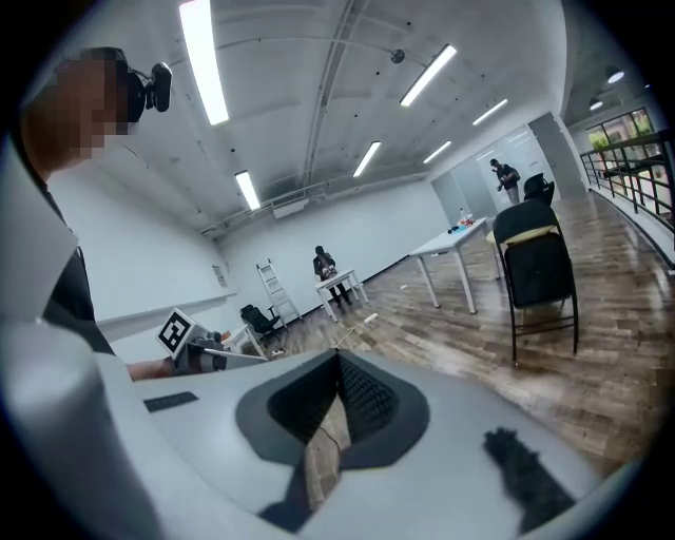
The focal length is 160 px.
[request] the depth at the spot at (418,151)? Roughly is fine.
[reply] It's roughly 4.91m from the lens.
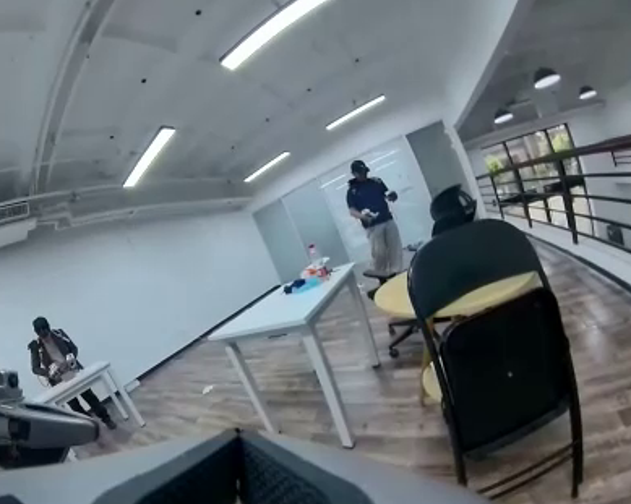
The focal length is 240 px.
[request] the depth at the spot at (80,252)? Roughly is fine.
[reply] It's roughly 2.76m from the lens.
